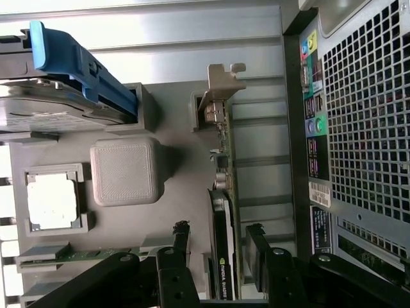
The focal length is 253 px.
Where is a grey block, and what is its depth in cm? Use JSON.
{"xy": [125, 170], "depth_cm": 10.5}
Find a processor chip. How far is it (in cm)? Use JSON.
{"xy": [52, 201], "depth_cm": 22.7}
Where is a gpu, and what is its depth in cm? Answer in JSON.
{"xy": [223, 212], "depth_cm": 17.1}
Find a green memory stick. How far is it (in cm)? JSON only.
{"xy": [84, 253], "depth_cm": 23.6}
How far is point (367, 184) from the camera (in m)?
0.157
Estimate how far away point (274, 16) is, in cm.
24.8
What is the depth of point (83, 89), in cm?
11.5
